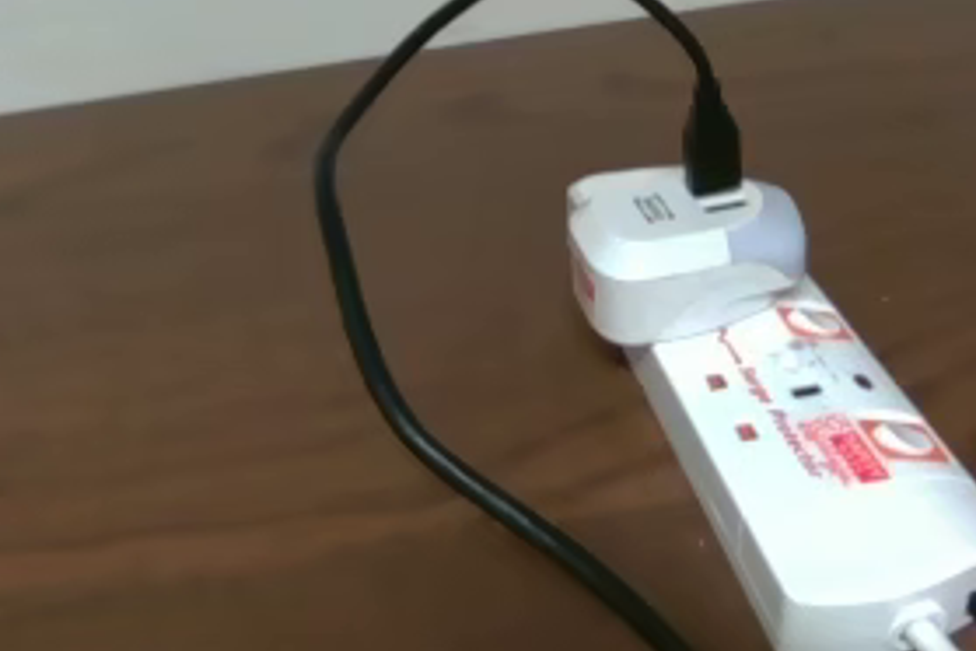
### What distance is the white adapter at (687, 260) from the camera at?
about 33.7 centimeters

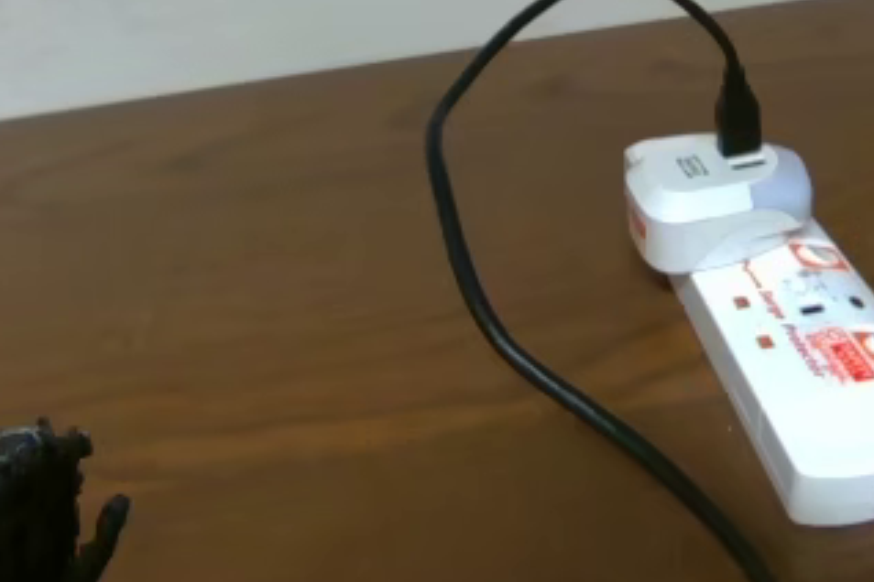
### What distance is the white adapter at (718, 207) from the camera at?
about 33.8 centimeters

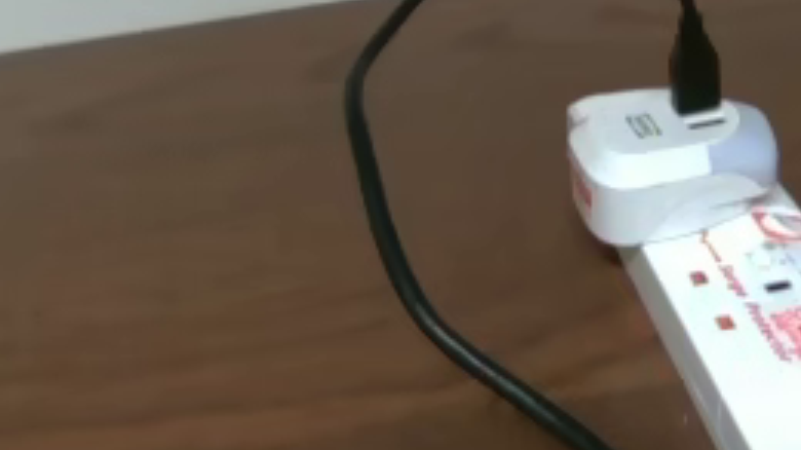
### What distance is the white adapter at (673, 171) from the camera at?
about 33.8 centimeters

